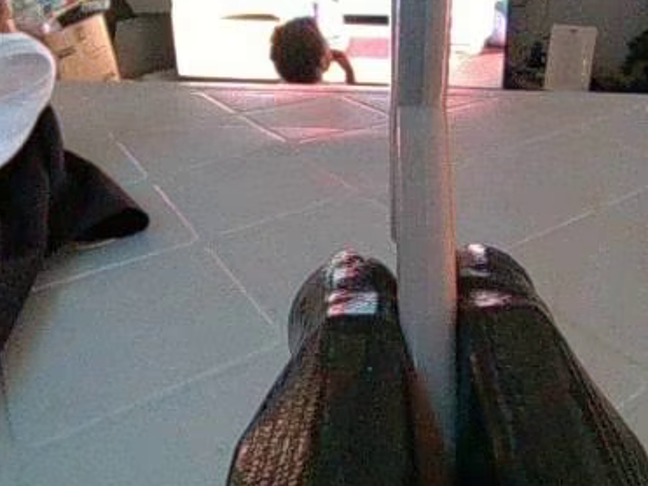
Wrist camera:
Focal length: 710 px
What is the distance between the camera and the spot at column 198, row 340?

It's 29.2 cm away.

Compare the depth of the spot at column 554, row 460 and the spot at column 198, row 416; which is closer to the camera?

It looks like the spot at column 554, row 460 is nearer.

Figure out whether the spot at column 554, row 145 or the spot at column 14, row 315 is nearer the camera.

The spot at column 14, row 315, I think.

For this image, determine the depth of the spot at column 91, row 390.

Approximately 26.3 cm.

More than 9 cm between the camera and the spot at column 385, row 430? (Y/N)

N

What is the direct line distance between the spot at column 14, row 315 and the spot at column 385, row 430?

My estimate is 25.9 cm.

Straight-line distance, the spot at column 198, row 416 to the spot at column 554, row 145?

Roughly 38.5 cm in a straight line.

